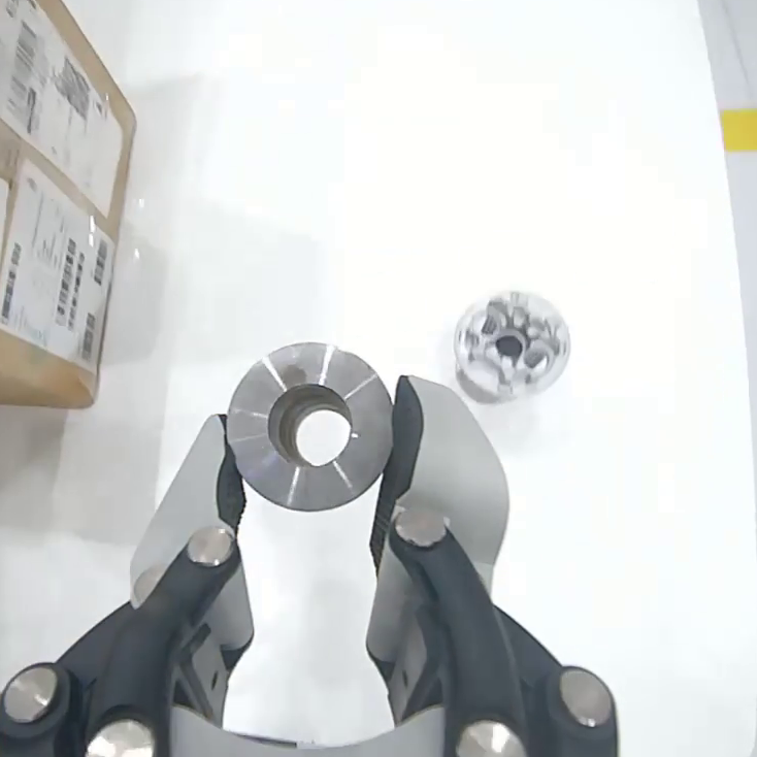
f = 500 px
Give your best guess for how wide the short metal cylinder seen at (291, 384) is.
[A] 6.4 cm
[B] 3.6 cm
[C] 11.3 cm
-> B
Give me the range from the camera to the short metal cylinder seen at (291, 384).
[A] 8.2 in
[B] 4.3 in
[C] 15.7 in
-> B
